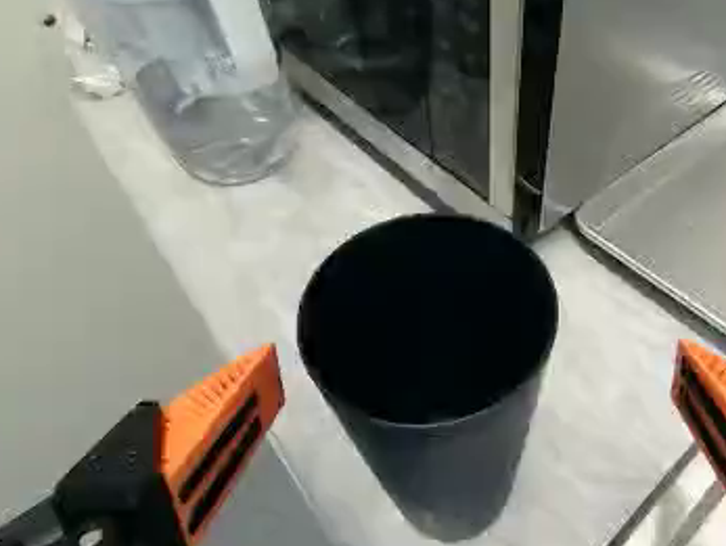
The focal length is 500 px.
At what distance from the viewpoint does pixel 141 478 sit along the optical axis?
129mm

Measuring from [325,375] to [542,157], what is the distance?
0.673ft

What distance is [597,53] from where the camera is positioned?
26.5 cm

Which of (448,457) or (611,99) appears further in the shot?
(611,99)

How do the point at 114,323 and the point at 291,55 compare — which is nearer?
the point at 291,55

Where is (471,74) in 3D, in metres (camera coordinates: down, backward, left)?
(-0.116, -0.280, -0.063)

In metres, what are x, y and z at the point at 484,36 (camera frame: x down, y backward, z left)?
(-0.126, -0.252, -0.063)

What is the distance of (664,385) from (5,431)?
1.205 m

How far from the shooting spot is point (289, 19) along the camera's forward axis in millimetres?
483

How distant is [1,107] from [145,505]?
89.2cm

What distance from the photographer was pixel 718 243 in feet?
1.153

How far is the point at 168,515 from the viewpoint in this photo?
134 mm

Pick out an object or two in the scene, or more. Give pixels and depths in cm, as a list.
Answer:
- long counter [599,413]: 29.4 cm
- cup [429,327]: 24.1 cm

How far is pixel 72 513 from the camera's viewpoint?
0.395ft

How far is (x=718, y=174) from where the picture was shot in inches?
15.76

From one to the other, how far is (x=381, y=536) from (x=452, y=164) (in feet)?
0.789

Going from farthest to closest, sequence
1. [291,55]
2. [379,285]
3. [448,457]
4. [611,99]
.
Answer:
[291,55] → [611,99] → [379,285] → [448,457]

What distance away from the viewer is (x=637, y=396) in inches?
11.61
